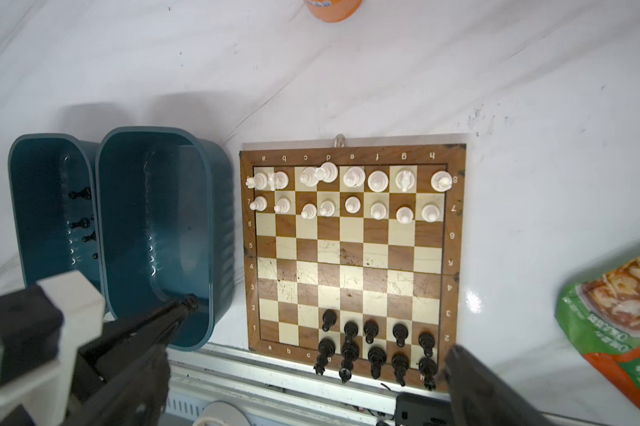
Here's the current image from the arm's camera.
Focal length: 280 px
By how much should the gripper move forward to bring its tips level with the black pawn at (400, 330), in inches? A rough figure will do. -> 6 in
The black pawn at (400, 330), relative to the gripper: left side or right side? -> right
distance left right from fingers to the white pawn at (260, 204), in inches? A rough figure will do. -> left 2 in
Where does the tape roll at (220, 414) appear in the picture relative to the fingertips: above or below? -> below
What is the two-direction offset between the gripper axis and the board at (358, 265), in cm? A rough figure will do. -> right 6 cm / down 11 cm
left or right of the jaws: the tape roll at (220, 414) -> left
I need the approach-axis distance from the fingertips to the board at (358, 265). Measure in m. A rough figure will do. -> 0.18 m
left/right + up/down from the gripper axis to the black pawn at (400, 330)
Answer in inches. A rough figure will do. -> right 4 in / down 6 in
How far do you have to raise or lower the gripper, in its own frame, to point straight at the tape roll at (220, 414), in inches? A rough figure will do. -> down 13 in
